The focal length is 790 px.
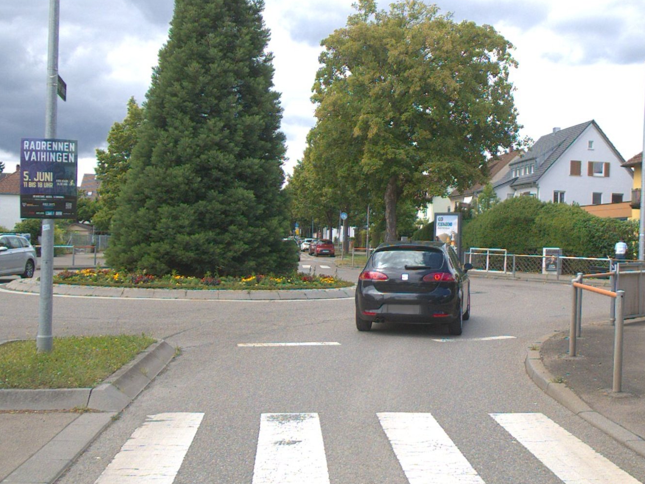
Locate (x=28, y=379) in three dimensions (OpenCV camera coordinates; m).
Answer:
(-2.74, 1.22, 7.45)

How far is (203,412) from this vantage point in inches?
276

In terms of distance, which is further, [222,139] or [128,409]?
[222,139]

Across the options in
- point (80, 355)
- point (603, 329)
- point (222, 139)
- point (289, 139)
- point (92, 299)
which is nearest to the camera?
point (80, 355)

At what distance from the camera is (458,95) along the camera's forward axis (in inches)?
1617

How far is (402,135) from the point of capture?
45.4 meters

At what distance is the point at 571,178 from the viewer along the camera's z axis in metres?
71.1

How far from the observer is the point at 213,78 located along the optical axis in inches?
909

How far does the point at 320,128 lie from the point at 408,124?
17.5 feet

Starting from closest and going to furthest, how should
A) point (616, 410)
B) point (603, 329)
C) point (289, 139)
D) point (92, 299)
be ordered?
point (616, 410)
point (603, 329)
point (92, 299)
point (289, 139)

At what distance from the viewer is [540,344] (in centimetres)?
1054

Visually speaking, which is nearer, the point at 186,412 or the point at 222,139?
the point at 186,412

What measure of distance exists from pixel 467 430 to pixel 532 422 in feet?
1.99

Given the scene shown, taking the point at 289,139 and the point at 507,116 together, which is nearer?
the point at 289,139

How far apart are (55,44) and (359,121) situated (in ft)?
114

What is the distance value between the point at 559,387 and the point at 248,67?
1808cm

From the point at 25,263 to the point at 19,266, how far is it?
0.30 m

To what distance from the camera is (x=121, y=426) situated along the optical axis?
6.57 metres

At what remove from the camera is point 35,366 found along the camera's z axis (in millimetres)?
7992

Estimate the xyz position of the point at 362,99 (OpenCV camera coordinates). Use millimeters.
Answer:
(2276, -7744, 44654)

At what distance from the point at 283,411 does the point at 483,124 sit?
38.6 meters

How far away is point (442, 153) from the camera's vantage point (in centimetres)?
4407

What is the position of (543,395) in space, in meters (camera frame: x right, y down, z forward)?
(2.20, 1.46, 7.75)
